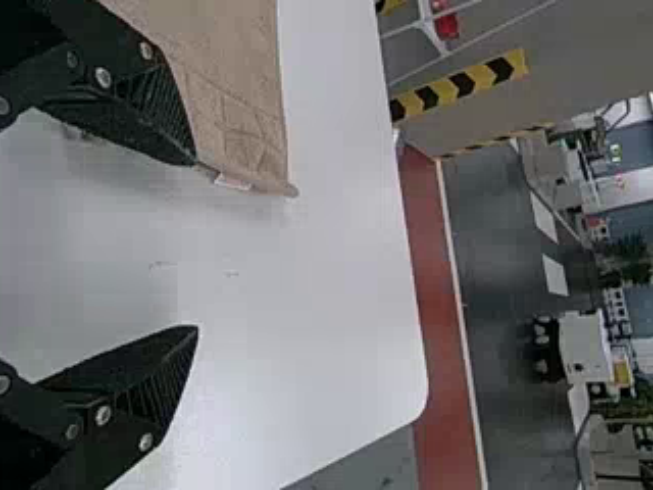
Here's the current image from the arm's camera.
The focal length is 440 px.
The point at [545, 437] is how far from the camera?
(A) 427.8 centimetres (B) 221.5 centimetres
(A)

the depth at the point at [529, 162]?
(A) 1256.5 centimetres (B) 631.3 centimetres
(B)

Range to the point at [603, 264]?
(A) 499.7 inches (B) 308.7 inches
(A)

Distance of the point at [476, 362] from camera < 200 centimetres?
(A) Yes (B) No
(B)

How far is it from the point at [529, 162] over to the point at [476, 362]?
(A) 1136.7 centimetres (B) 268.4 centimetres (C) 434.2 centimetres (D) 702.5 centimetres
(C)

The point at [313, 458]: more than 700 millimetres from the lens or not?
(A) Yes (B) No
(B)

